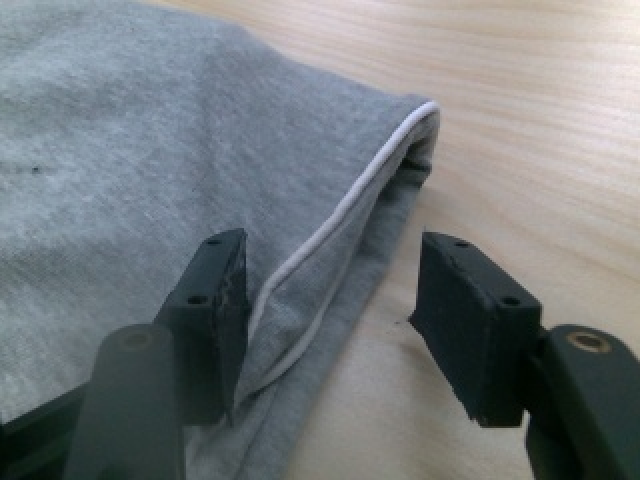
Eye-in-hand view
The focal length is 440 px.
Of pixel (599, 347) and pixel (251, 219), is the latter farther from the camera? Return a boolean.
Answer:
True
From the camera, how far is pixel (201, 87)?
Answer:
15.1cm.
What depth would a depth sensor at the camera report for pixel (443, 35)?
Answer:
18.8cm.
How far does the camera sit from pixel (131, 23)?
Answer:
17.0cm.
If I'm looking through this camera, how far away is pixel (415, 401)?
Answer:
11.1cm.
Guess how far pixel (377, 321) is from the lens.
Answer:
11.6cm.
